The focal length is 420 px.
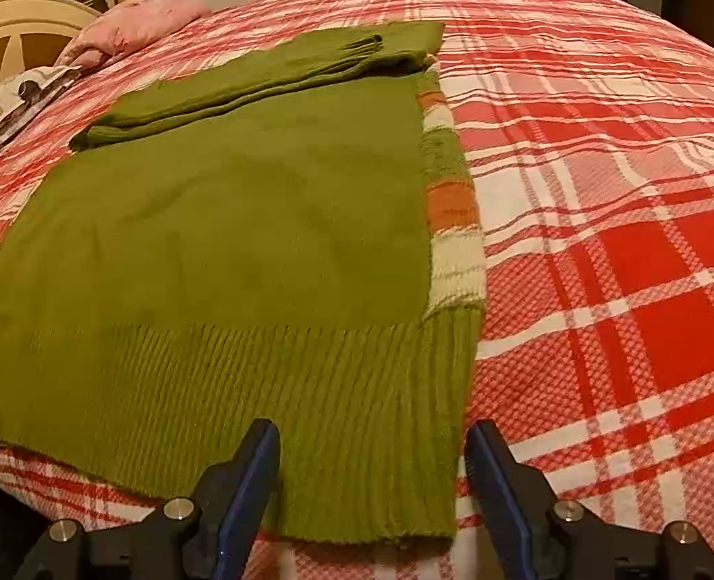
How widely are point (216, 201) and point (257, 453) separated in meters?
0.177

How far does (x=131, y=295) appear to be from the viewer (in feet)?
0.636

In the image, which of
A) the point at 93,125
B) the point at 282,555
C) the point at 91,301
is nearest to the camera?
the point at 282,555

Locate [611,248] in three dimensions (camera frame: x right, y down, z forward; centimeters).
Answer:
(10.2, -1.8, 14.4)

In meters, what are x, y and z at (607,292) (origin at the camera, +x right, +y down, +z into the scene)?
(0.091, 0.000, 0.132)

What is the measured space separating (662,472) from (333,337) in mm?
122

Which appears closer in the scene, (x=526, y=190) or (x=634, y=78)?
(x=526, y=190)

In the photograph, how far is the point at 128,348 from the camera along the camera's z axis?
0.171 meters

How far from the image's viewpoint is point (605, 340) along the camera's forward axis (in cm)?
12.0

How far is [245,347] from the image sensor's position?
0.158m

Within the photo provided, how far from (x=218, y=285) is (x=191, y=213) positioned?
7.3 centimetres

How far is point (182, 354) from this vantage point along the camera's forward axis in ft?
0.532

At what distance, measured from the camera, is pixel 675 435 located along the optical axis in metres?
0.089

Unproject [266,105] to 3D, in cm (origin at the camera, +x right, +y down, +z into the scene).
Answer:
(-7.7, -15.8, 32.4)

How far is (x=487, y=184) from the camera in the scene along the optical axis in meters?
0.194

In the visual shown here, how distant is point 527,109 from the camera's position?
252 mm

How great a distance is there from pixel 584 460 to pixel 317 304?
0.370 feet

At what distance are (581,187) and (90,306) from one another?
0.864 feet

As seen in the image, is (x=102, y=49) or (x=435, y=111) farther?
(x=102, y=49)

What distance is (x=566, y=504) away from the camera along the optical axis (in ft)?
0.229

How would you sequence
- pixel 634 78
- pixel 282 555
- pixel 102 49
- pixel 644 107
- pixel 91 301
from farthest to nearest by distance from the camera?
pixel 102 49 → pixel 634 78 → pixel 644 107 → pixel 91 301 → pixel 282 555

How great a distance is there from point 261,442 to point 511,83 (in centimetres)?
32.3

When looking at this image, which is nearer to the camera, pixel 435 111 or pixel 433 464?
pixel 433 464
